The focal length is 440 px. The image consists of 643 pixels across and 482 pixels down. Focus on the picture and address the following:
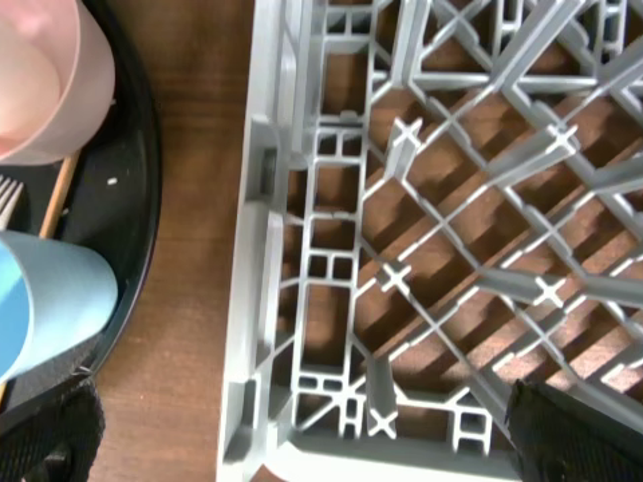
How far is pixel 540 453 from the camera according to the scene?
0.280ft

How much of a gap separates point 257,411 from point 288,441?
62 millimetres

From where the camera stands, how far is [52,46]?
25.5 cm

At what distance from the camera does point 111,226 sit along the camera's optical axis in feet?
0.878

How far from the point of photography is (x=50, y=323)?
0.648ft

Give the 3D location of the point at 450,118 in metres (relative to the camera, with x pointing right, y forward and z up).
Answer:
(0.066, 0.224, 0.063)

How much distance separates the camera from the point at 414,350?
250 millimetres

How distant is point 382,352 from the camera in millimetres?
251

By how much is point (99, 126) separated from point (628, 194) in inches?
12.31

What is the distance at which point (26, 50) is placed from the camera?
0.763ft

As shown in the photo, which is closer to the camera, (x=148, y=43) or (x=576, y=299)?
(x=576, y=299)

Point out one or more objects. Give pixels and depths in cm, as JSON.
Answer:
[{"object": "grey rack", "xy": [336, 268], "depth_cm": 24.8}]

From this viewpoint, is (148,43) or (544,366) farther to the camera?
(148,43)

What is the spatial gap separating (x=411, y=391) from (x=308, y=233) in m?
0.107

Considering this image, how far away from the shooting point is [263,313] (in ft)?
0.627

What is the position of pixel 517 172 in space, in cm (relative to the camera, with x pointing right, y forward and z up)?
(8.5, 19.2, 3.0)

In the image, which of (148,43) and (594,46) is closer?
(594,46)

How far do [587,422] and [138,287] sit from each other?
8.99 inches
